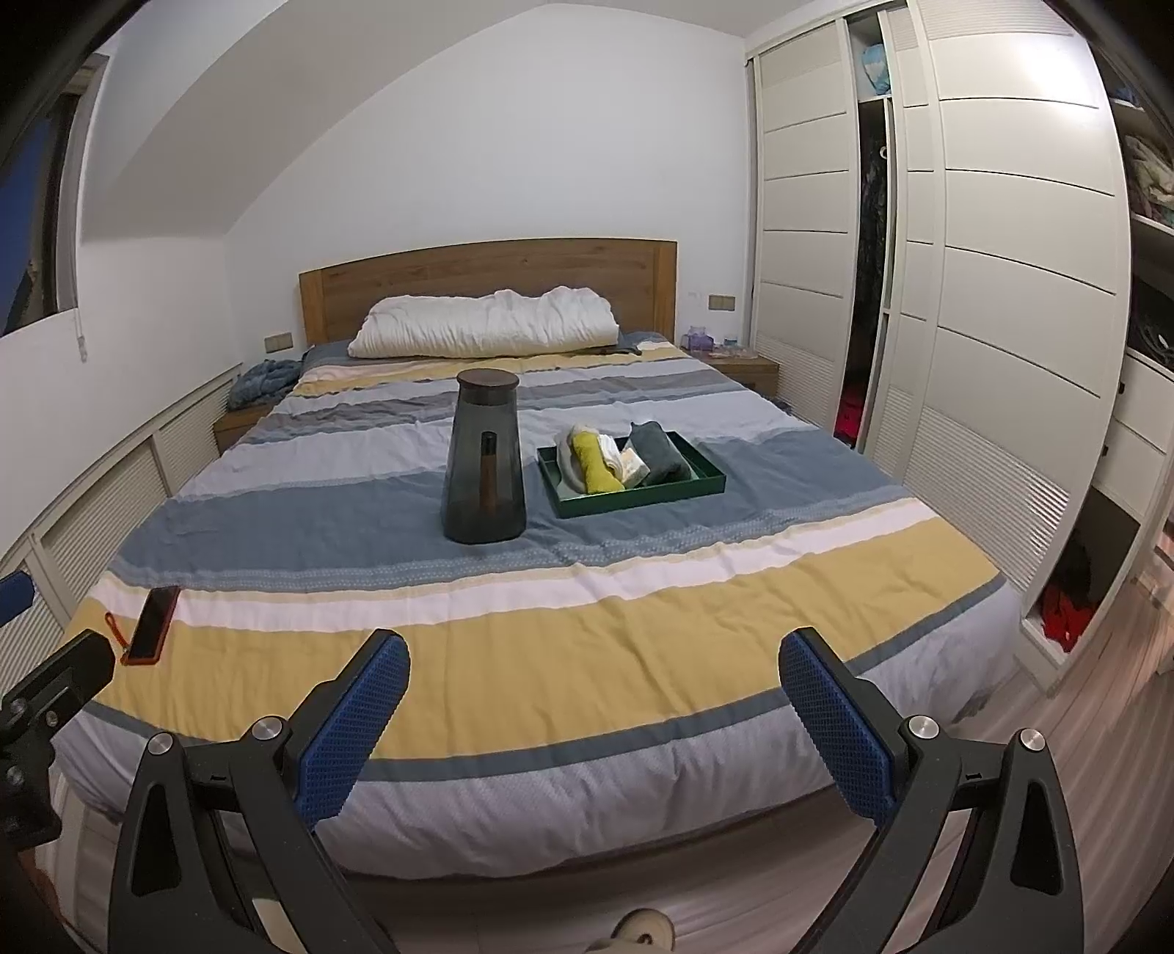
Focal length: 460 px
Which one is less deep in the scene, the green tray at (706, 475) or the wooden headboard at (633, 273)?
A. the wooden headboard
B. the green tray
B.
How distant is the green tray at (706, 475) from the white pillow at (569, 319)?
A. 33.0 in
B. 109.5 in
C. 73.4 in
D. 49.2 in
A.
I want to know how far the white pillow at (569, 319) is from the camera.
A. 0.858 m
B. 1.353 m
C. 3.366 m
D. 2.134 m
B.
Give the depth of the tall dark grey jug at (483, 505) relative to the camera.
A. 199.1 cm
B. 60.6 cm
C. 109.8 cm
B.
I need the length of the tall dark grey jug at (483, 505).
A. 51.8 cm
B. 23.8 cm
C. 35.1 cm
B.
